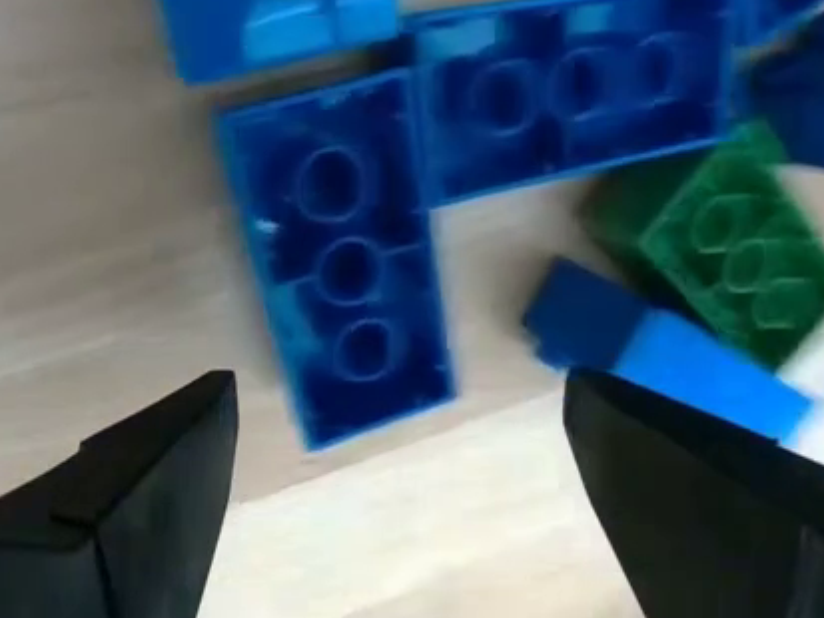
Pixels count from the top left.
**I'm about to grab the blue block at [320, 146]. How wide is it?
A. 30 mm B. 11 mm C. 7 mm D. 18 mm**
A.

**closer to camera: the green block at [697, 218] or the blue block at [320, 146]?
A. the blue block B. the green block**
A.

